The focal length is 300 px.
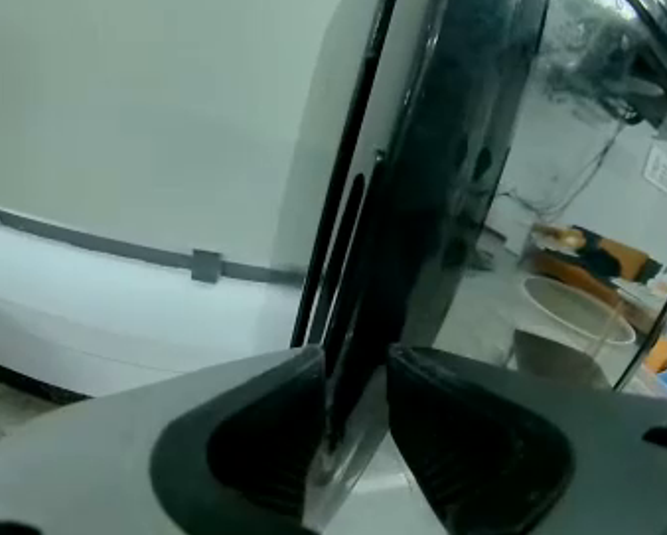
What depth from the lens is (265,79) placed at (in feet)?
1.954

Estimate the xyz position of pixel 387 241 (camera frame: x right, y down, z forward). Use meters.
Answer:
(0.017, -0.008, 0.093)

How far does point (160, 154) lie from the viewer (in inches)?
25.96

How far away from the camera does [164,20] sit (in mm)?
477

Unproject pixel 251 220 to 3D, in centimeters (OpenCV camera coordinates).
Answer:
(-22.6, -12.5, 80.1)

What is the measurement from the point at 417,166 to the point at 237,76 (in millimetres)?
688

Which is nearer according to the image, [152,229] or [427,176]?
[427,176]

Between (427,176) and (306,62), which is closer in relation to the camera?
(427,176)

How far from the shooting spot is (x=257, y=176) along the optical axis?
28.84 inches

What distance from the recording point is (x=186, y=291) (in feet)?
2.696

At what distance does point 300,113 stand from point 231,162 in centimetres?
21.5

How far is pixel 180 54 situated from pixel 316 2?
1.114ft

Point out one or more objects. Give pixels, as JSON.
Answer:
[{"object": "door", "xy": [579, 151]}]

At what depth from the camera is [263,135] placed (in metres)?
0.674

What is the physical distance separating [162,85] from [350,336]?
0.752m

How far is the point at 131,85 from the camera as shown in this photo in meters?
0.546

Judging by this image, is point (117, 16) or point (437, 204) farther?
point (117, 16)

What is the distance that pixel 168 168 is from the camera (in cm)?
68.3
